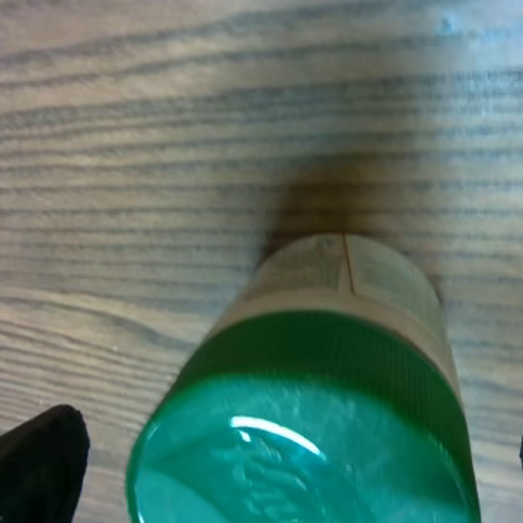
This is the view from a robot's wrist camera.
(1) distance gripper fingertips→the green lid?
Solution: Roughly 0.9 inches.
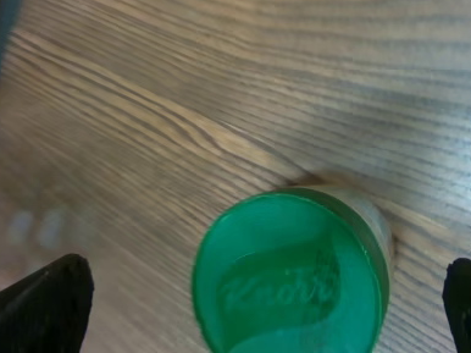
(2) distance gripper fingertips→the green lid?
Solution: Roughly 1.2 inches.
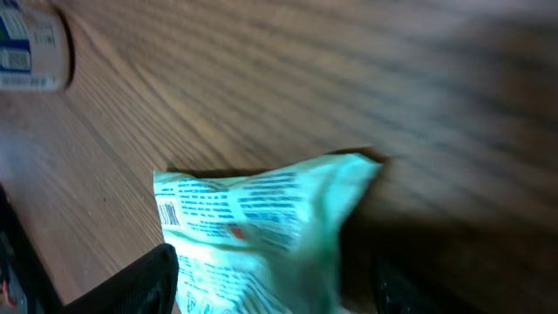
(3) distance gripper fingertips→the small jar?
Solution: Roughly 9.2 inches.
